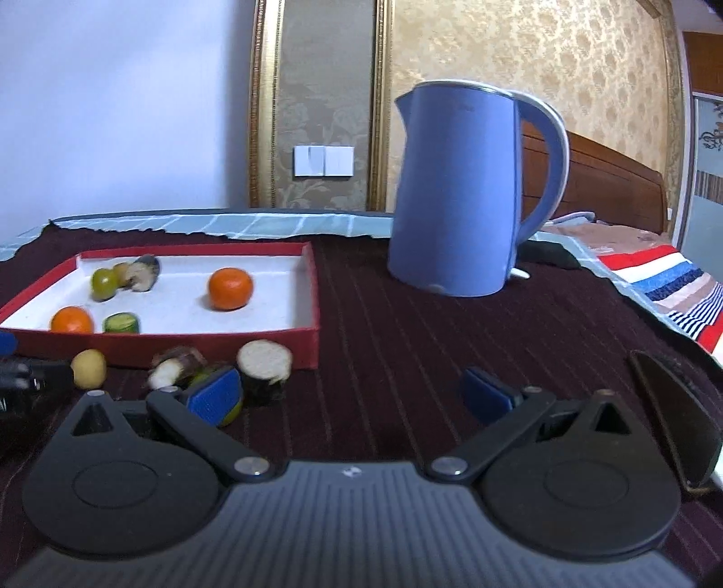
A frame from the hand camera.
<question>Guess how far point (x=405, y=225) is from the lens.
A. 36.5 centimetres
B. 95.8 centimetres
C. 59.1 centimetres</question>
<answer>A</answer>
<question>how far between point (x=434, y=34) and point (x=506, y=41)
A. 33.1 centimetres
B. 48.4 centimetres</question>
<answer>A</answer>
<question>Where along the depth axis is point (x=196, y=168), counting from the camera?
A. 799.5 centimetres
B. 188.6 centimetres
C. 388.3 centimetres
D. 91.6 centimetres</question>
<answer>D</answer>
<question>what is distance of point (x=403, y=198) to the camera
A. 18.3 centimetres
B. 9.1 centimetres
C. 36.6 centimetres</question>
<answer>C</answer>
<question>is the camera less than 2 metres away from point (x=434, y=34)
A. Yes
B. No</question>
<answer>A</answer>
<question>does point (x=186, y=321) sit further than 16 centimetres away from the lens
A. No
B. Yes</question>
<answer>B</answer>
